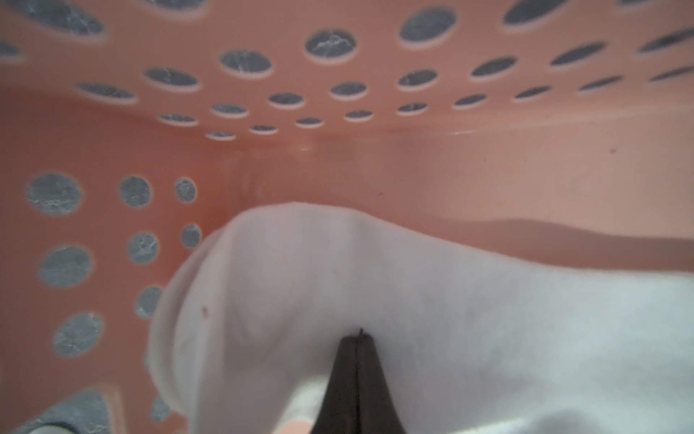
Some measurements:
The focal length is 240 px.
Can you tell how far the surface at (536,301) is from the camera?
9 cm
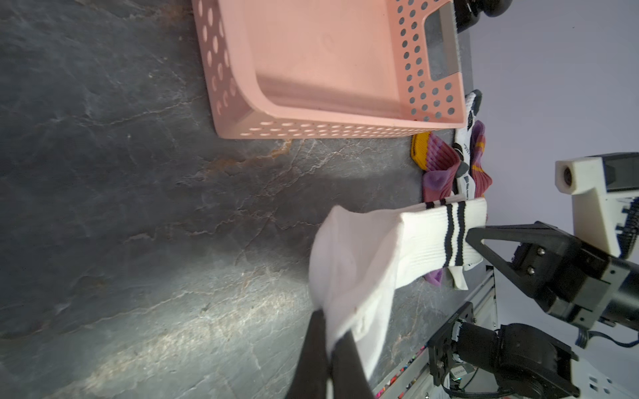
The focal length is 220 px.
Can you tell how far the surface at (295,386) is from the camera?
6 cm
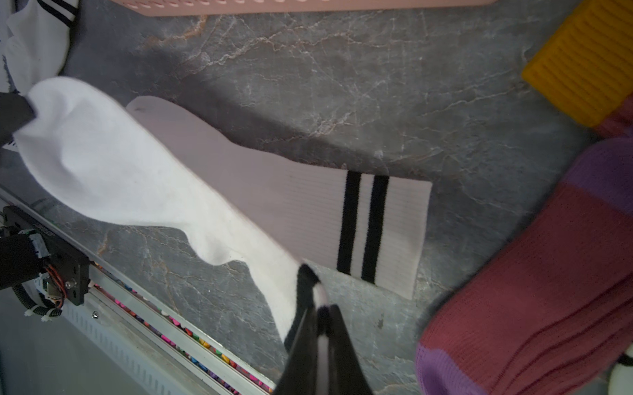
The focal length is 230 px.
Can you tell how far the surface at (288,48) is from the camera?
16 cm
